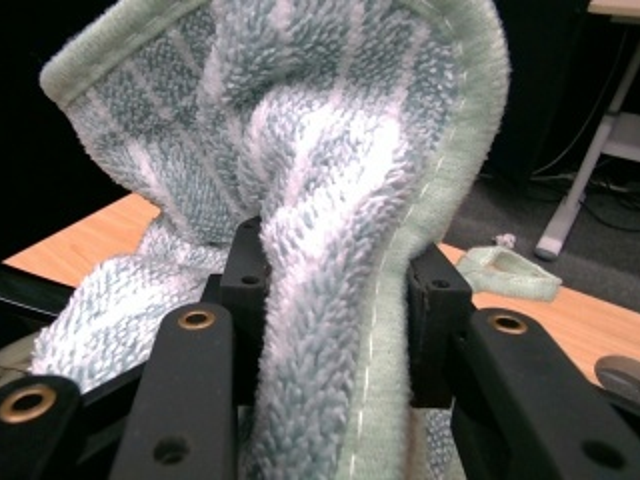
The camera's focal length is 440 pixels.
Is it the case that the point at (531, 207) lies farther from the camera than the point at (211, 345)?
Answer: Yep
Work out how much farther the point at (575, 45) lies from the camera than the point at (295, 31) does. Measure in metres. Leave out the unit.
Answer: 1.16
Tell me how far into the scene the point at (619, 141) sits, measured from the camera. Measure in metres. Leave out the unit.
Answer: 1.45
Work out how far the point at (563, 223) is from the point at (295, 31). Measure in metres. Leave out the unit.
Answer: 1.66
Can you measure the point at (211, 345) to the point at (531, 207) (metres)? Leave out the unit.
Answer: 1.80
